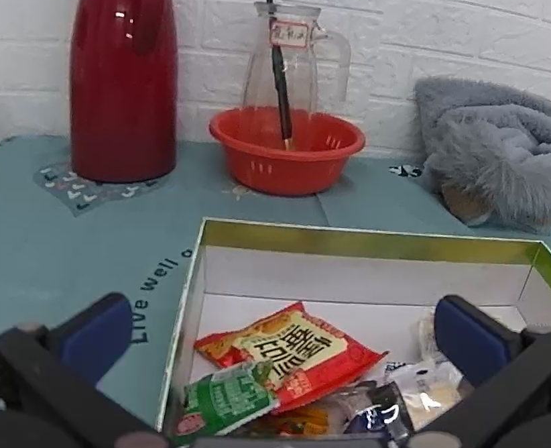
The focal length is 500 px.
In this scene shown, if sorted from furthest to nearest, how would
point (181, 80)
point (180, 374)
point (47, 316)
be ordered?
1. point (181, 80)
2. point (47, 316)
3. point (180, 374)

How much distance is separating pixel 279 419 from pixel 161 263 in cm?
20.8

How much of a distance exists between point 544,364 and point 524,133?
583mm

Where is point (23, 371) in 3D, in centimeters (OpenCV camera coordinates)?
(-4.5, 2.7, 7.9)

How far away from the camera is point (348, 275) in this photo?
1.249ft

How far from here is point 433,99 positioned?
24.93 inches

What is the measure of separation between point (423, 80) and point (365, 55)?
9.0 centimetres

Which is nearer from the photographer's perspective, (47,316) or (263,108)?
(47,316)

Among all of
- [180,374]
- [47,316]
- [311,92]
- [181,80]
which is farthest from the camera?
[181,80]

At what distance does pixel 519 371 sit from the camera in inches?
3.21

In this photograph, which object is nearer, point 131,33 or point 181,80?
point 131,33

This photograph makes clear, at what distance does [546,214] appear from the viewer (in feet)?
1.670

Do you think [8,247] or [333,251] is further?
[8,247]

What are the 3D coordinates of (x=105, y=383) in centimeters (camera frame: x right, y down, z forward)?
(-10.9, 10.5, 29.9)

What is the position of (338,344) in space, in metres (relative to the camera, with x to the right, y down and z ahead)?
(0.038, 0.073, 0.293)

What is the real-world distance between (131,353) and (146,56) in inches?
13.00

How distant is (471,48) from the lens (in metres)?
0.635

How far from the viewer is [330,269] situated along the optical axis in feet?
1.240

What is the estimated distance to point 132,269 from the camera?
41.2cm

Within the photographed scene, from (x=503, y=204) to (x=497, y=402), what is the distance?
0.480 meters

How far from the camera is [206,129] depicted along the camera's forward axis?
68.2cm

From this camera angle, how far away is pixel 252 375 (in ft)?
0.782

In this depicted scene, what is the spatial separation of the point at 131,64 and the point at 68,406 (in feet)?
1.625
